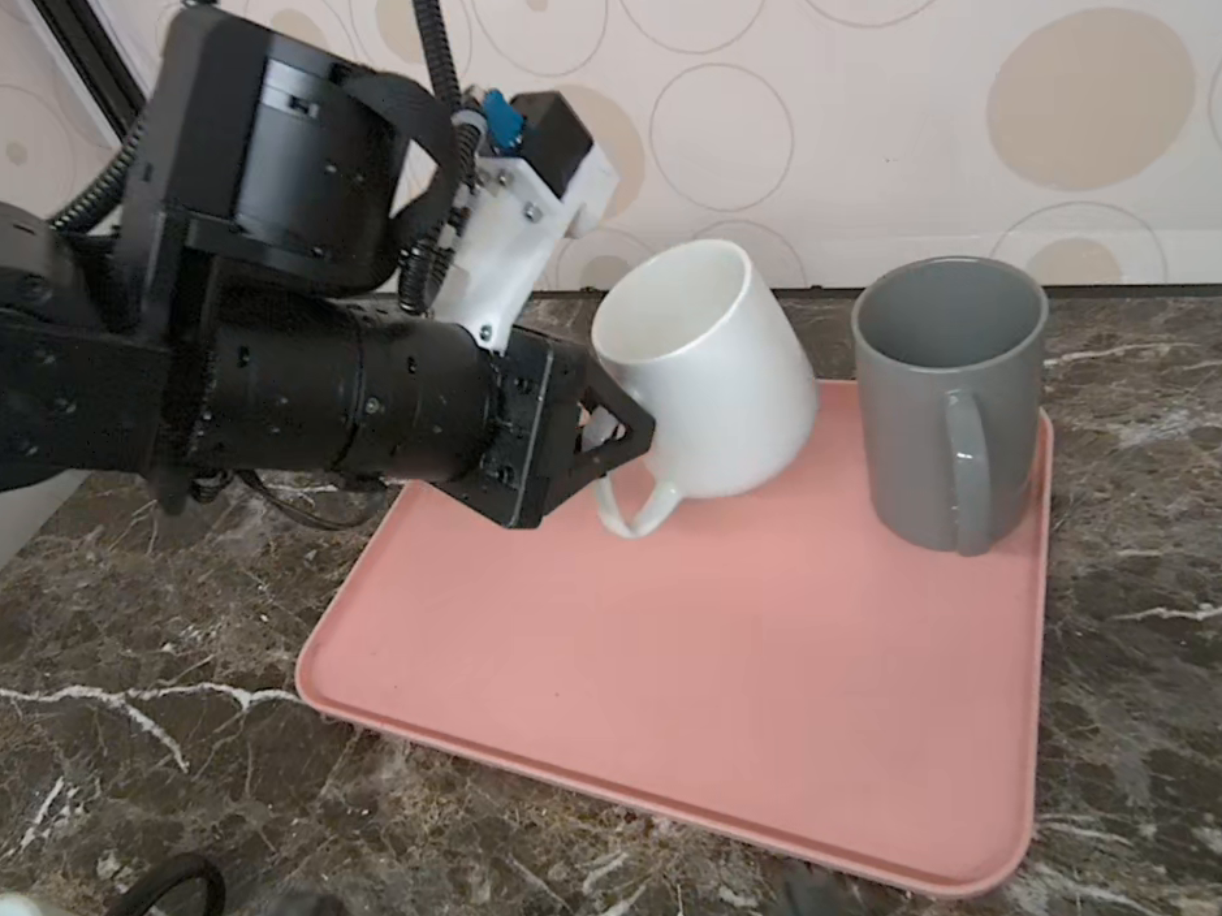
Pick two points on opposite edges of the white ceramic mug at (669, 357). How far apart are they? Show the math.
Actual size: about 11.4 cm
Edges: (632, 270), (728, 495)
Size in pixels = sqrt((728 - 632)^2 + (495 - 270)^2) = 245 px
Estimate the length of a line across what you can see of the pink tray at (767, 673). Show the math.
Actual size: about 38.0 cm
Edges: (376, 532), (1039, 668)
Size in pixels = sqrt((1039 - 376)^2 + (668 - 532)^2) = 677 px
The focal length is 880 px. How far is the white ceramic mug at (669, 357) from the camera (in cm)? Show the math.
Distance from the camera = focal length * actual size / size in pixels = 880 * 11.4 / 245 = 40.9 cm
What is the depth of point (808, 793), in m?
0.38
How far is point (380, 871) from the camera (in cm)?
41.8
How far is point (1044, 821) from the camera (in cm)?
34.4
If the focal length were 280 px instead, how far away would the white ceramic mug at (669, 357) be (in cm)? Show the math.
Distance from the camera = focal length * actual size / size in pixels = 280 * 11.4 / 245 = 13.0 cm
